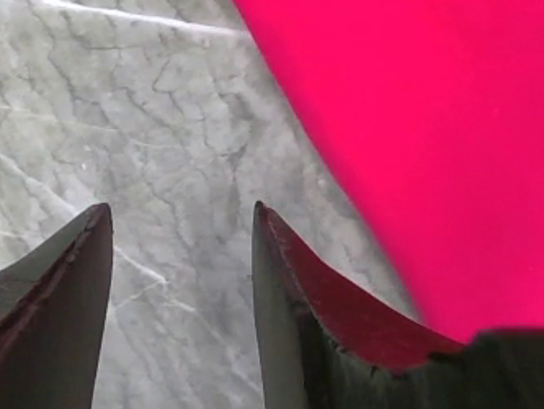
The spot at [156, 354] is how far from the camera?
Approximately 224 millimeters
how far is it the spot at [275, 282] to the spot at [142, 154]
Approximately 100 millimeters
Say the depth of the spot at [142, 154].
Approximately 192 millimeters
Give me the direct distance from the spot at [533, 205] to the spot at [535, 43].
Approximately 51 millimeters
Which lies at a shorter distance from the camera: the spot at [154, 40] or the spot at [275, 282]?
The spot at [275, 282]
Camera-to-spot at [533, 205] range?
Approximately 211 millimeters
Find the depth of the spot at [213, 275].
Approximately 213 millimeters
